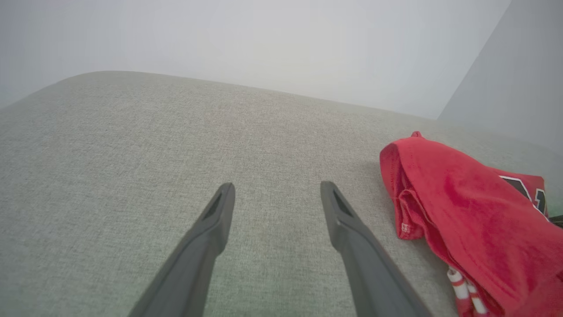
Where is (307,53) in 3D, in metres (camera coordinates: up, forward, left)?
(0.253, 0.559, -0.071)

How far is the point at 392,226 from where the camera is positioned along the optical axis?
18.9 centimetres

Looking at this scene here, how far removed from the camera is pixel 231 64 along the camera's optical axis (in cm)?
57.1

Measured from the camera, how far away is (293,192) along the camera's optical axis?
0.665ft

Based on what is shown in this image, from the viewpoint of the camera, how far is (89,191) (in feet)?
0.582

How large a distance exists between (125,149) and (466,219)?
0.319 m

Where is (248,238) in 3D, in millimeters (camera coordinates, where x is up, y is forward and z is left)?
(-69, 165, 25)

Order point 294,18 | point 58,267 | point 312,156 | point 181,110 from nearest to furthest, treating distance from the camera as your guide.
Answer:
point 58,267 → point 312,156 → point 181,110 → point 294,18

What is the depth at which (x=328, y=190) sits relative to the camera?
93 mm

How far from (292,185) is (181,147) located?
127 millimetres

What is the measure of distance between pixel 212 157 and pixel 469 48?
714 millimetres

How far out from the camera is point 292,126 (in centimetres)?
29.5

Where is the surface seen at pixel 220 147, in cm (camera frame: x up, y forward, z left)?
(0.3, 24.0, 6.8)

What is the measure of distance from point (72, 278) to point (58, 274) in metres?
0.011

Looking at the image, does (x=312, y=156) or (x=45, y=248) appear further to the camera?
(x=312, y=156)

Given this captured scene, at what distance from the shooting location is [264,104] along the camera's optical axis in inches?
13.59

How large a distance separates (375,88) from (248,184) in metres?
0.557

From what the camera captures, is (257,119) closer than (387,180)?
No

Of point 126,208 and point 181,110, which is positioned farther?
point 181,110

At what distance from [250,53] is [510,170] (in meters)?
0.561

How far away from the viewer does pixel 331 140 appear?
0.279 m

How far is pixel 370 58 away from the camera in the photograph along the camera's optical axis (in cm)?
56.7

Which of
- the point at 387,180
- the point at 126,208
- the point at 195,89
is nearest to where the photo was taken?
the point at 126,208
